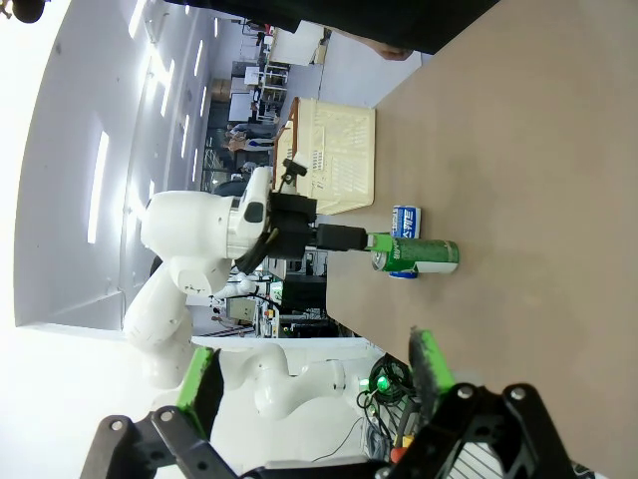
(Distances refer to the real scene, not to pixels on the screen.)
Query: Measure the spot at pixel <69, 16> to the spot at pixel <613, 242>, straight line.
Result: ~319.3 centimeters
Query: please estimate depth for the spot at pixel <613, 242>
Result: ~27.1 centimeters
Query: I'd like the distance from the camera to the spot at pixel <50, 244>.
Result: ~214.9 centimeters
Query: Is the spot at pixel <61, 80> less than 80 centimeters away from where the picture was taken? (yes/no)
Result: no
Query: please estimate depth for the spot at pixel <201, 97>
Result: ~490.4 centimeters
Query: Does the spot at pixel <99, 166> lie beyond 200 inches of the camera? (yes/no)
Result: no
